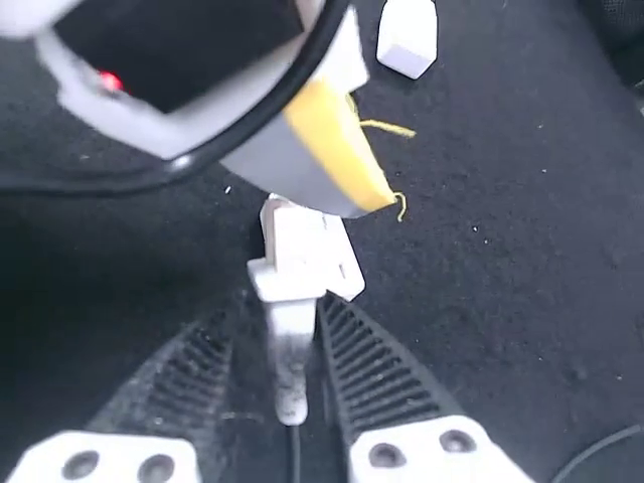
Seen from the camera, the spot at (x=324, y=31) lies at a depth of 62 mm.
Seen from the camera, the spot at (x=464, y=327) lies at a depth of 220 mm.
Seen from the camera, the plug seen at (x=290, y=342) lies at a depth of 111 mm.
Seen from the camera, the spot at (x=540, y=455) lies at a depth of 211 mm.
